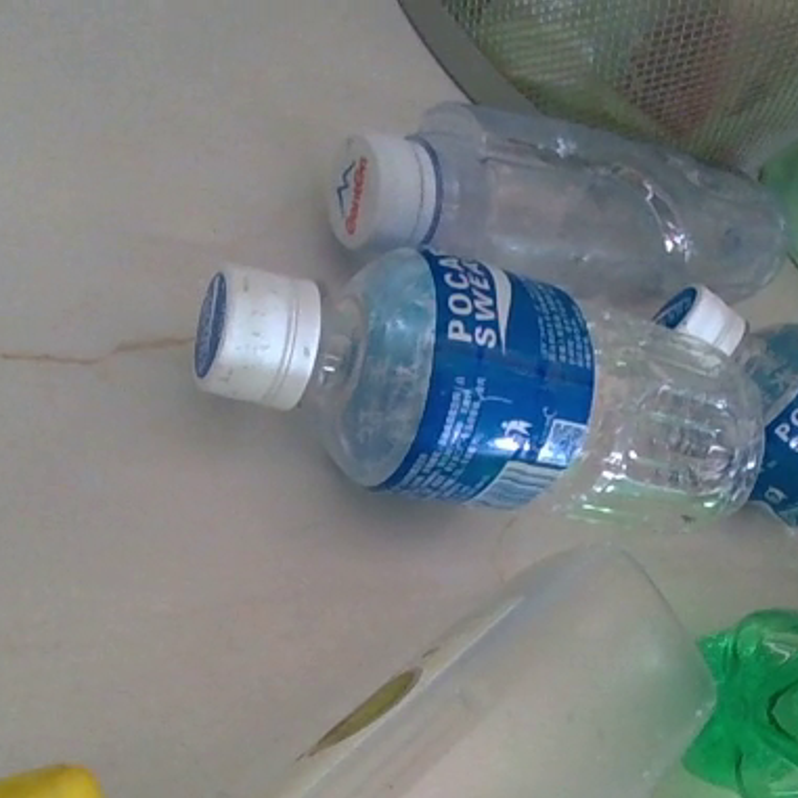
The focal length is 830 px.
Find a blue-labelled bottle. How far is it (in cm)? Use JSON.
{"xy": [453, 380], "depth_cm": 18.5}
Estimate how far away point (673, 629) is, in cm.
20.3
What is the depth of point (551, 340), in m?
0.200
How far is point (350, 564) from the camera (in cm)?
22.2
